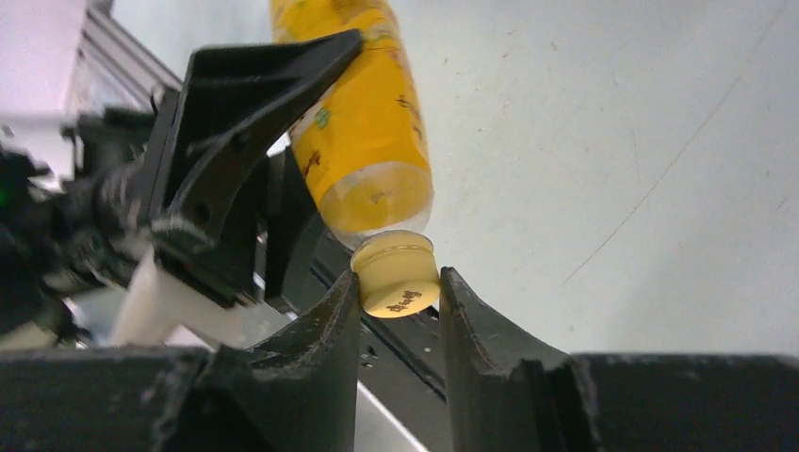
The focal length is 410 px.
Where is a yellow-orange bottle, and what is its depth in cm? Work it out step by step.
Position in the image: (359, 143)
Opposite edges: (298, 164), (425, 143)
Span in pixels = sqrt((425 - 298)**2 + (164 - 143)**2) = 129 px
Physical span ~ 5.6 cm
Distance = focal length * physical span / span in pixels = 410 * 5.6 / 129 = 17.8 cm
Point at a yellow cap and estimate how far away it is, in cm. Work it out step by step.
Position in the image: (392, 263)
Opposite edges: (386, 233), (405, 314)
Span in pixels = sqrt((405 - 386)**2 + (314 - 233)**2) = 83 px
Physical span ~ 2.9 cm
Distance = focal length * physical span / span in pixels = 410 * 2.9 / 83 = 14.3 cm
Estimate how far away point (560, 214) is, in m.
0.326
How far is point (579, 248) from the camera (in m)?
0.322
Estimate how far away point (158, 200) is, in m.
0.138
